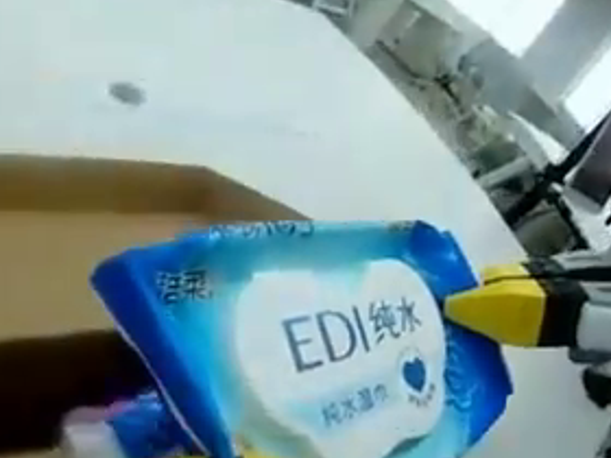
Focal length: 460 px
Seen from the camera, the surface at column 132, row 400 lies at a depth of 20.8cm.
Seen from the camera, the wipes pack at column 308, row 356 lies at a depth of 13.7cm.
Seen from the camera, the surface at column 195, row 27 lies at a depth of 66.8cm.
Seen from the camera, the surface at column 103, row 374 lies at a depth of 19.7cm.
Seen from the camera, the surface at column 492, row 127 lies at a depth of 244.9cm.
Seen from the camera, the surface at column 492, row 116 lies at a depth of 244.7cm.
